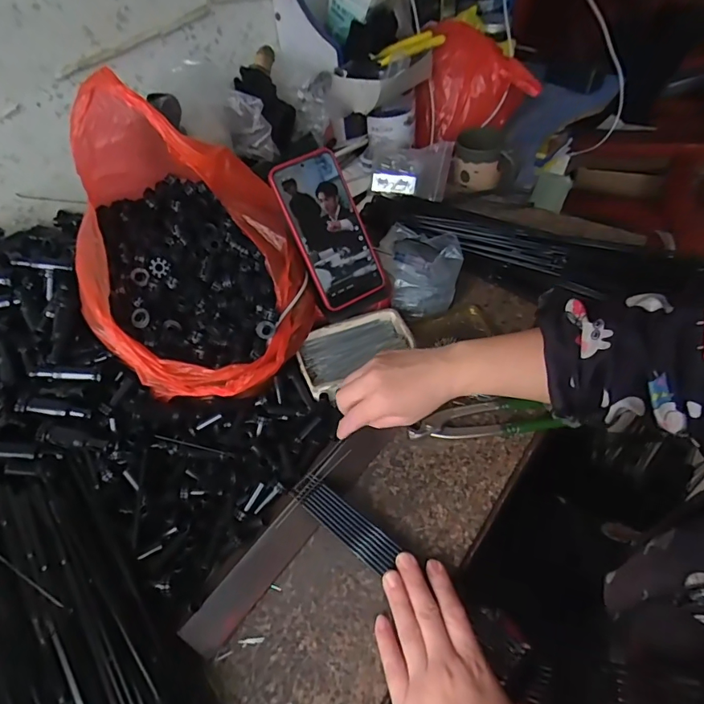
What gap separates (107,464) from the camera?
16.21 inches

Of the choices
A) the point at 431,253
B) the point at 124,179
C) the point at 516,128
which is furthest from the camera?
the point at 516,128

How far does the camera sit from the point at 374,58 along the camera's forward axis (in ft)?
2.513

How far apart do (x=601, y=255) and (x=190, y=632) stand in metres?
0.576

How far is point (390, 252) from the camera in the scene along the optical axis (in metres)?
0.591

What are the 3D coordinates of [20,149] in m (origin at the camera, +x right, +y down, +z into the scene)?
(-0.416, -0.253, 0.574)

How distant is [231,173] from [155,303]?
0.533 feet

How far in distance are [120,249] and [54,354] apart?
12.4 cm

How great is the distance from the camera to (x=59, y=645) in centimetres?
32.7

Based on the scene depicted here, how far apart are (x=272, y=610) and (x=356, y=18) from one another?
2.898 feet

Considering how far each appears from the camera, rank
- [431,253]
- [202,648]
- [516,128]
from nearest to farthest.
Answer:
[202,648] < [431,253] < [516,128]

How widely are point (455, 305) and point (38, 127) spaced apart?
1.887ft

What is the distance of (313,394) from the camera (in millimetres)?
485

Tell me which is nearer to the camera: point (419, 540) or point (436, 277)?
point (419, 540)

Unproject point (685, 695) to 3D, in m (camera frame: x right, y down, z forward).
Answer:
(0.154, 0.158, 0.211)

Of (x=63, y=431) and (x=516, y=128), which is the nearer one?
(x=63, y=431)

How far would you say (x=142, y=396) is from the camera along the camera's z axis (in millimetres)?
428

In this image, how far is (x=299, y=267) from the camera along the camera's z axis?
1.678ft

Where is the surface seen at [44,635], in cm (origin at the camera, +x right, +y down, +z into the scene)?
(-22.0, 20.3, 32.8)

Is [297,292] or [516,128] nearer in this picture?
[297,292]

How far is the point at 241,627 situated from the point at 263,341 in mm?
254

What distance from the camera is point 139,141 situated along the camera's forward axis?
1.578ft

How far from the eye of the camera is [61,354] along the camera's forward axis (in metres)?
0.460
